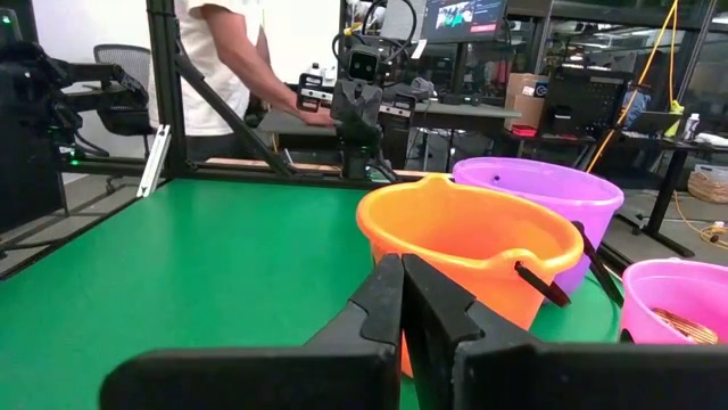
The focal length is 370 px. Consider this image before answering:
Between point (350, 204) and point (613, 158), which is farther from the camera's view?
point (613, 158)

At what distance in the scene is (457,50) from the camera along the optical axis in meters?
1.442

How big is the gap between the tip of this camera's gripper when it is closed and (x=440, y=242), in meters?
0.264

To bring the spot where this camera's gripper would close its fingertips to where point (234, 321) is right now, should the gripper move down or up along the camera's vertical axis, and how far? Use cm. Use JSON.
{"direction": "down", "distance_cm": 8.9}

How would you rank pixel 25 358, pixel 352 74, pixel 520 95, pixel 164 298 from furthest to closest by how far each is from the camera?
pixel 520 95 > pixel 352 74 > pixel 164 298 > pixel 25 358

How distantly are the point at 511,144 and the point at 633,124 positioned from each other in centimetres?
78.3

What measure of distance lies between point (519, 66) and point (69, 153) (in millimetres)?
2942

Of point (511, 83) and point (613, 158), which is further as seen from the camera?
point (613, 158)

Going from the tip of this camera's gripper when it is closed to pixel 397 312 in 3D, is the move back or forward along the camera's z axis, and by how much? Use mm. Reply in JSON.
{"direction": "back", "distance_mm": 39}

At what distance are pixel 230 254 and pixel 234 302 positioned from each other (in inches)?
4.25

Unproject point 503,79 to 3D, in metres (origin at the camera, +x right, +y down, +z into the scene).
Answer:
(0.963, -0.932, 2.680)

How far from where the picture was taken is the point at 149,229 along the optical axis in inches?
20.37

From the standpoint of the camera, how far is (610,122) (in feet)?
7.588

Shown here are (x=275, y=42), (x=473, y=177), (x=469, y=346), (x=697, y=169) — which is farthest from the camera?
(x=697, y=169)

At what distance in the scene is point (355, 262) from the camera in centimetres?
47.5

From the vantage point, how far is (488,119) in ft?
3.634

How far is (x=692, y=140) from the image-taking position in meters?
2.574

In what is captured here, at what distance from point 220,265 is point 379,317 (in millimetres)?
418

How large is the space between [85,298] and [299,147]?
74.8 centimetres

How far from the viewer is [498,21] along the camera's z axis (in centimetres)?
102.1

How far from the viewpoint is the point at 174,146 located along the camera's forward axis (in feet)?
2.332

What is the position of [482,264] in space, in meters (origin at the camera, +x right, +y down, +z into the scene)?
(0.065, 0.033, 0.215)

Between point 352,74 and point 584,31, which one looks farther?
point 584,31

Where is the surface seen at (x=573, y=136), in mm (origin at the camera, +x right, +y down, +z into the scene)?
(1278, -449, 2317)

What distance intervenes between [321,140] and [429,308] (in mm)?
1001

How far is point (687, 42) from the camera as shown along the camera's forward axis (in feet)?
9.800

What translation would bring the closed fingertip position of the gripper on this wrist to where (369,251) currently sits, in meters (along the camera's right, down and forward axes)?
(-0.013, 0.041, 0.401)
